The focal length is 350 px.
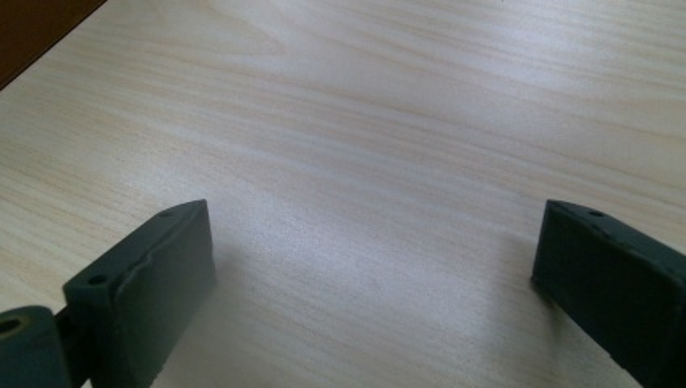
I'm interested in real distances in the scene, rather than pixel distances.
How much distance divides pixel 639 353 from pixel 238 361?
3.45 inches

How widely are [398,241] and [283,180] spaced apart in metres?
0.042

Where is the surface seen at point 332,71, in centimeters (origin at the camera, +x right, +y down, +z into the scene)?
(-0.4, -4.8, 13.7)

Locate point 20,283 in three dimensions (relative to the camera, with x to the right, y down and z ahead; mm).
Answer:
(-92, 25, 100)

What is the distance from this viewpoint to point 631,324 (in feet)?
0.212

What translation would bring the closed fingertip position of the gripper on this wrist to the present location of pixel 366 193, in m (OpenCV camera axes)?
(-0.001, -0.009, 0.002)

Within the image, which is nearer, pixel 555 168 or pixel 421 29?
pixel 555 168

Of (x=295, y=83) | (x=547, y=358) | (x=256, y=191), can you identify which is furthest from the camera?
(x=295, y=83)

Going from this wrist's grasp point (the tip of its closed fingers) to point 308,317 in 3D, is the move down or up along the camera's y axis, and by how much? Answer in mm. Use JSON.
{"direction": "down", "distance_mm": 26}

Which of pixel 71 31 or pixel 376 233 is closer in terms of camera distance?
pixel 376 233

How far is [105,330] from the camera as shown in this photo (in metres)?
0.052

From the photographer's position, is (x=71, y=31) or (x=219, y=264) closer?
(x=219, y=264)

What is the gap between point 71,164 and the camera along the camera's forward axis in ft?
0.387

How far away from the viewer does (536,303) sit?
3.90 inches

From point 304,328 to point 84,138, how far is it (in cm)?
10.2

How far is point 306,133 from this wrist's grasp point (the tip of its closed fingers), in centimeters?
3.9

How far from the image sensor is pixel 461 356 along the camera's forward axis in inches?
3.66

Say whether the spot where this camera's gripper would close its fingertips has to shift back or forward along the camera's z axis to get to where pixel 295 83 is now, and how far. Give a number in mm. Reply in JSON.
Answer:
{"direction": "forward", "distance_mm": 22}

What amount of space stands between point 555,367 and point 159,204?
0.124 metres

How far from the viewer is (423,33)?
0.146 meters

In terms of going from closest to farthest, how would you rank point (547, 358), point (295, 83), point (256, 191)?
point (547, 358) → point (256, 191) → point (295, 83)

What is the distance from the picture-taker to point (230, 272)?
4.03 inches

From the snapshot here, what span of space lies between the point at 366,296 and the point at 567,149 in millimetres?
87

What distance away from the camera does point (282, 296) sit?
9.9cm

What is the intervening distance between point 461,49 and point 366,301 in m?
0.108

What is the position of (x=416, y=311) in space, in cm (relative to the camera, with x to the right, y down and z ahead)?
(2.1, 3.3, 9.8)

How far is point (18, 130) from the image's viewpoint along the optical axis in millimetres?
124
